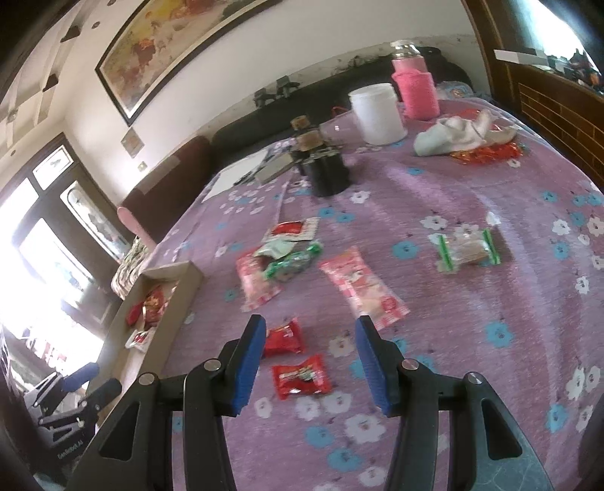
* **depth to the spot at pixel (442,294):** 6 inches
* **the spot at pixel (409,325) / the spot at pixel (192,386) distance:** 6 inches
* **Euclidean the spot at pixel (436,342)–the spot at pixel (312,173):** 10 inches
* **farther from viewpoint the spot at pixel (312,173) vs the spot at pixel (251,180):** The spot at pixel (251,180)
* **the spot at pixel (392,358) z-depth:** 3 inches
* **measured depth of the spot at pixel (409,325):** 6 inches
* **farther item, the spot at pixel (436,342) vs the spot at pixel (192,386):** The spot at pixel (436,342)
